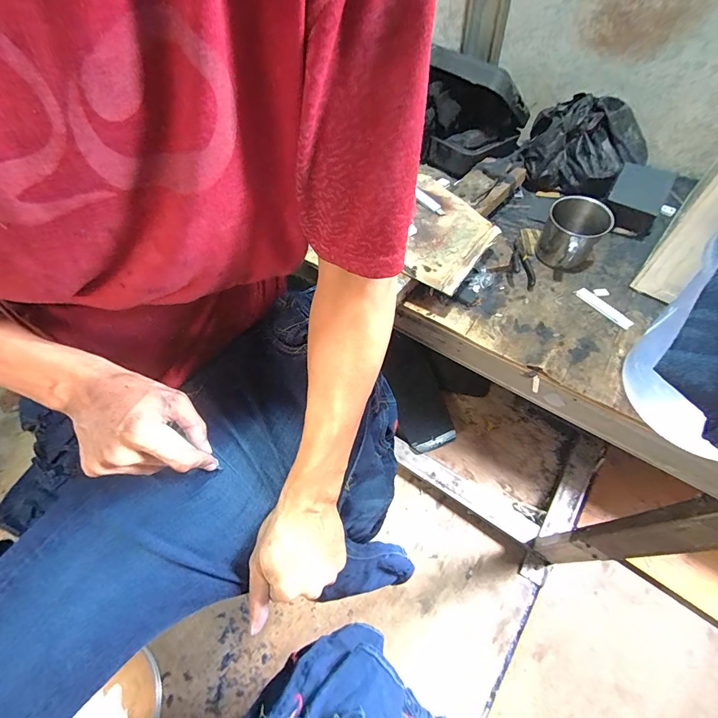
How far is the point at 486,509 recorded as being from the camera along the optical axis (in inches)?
43.60

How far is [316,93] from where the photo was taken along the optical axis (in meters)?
0.189

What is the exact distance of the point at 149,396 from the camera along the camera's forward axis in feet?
1.063

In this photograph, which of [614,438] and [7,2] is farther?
[614,438]

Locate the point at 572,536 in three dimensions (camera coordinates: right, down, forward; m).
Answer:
(0.489, 0.407, 0.817)

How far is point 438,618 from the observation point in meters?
1.014

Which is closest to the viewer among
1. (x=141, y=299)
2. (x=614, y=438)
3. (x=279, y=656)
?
(x=141, y=299)

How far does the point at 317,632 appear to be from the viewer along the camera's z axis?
1024 millimetres

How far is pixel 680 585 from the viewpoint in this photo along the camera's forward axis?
0.991 m

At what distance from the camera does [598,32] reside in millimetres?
627

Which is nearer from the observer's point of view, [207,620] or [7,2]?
[7,2]

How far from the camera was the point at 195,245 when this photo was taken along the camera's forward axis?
0.244 meters

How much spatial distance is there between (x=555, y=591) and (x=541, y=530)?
16.3 cm

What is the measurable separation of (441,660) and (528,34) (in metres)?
1.470

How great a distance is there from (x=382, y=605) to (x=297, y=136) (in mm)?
1199

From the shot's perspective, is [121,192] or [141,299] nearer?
[121,192]

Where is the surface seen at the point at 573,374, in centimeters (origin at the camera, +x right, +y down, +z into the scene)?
(27.6, 2.0, 46.0)

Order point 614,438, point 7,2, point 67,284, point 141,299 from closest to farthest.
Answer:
point 7,2 → point 67,284 → point 141,299 → point 614,438

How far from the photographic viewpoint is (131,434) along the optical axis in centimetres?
29.9

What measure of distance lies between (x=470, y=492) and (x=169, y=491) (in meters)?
0.985

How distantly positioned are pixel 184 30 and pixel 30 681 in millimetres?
496

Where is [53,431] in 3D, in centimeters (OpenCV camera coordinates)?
(-114.5, 27.1, 133.8)

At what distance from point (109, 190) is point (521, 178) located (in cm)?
62.7
